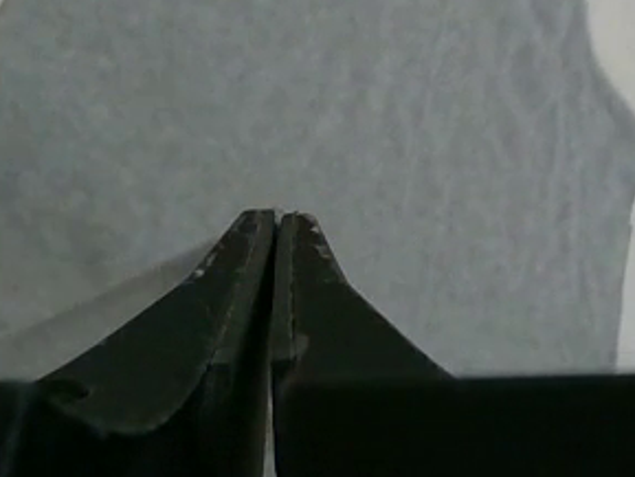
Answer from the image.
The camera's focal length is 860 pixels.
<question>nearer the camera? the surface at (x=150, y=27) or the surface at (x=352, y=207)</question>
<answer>surface at (x=150, y=27)</answer>
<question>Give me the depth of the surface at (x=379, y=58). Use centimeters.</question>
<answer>40.6</answer>
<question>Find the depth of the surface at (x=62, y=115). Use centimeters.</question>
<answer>30.4</answer>
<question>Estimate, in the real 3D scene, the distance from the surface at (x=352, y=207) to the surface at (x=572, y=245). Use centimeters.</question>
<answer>16.0</answer>
